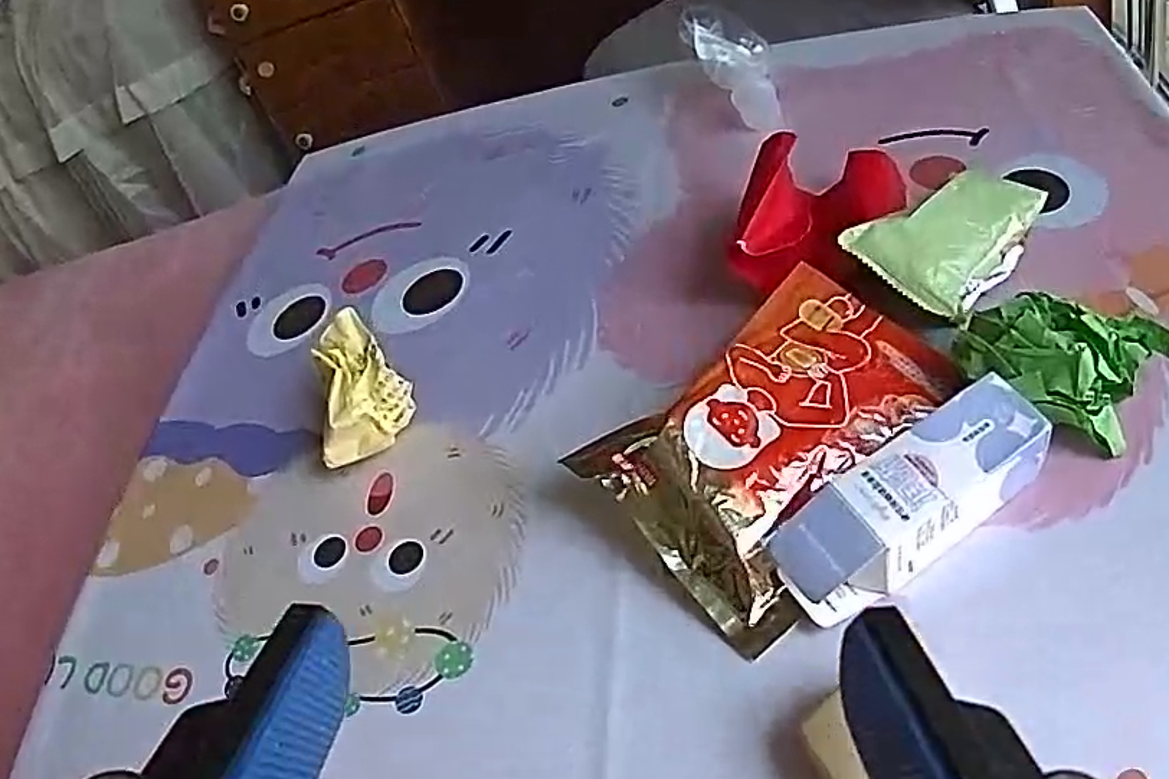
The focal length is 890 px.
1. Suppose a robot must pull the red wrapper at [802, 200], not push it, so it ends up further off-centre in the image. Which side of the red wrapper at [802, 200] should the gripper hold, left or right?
Right
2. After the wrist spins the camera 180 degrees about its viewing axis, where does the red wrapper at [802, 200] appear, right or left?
Left
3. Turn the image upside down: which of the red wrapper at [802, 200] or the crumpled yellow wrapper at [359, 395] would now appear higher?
The crumpled yellow wrapper
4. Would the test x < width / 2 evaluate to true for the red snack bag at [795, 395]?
No
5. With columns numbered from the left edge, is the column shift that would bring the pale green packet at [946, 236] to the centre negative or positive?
Negative
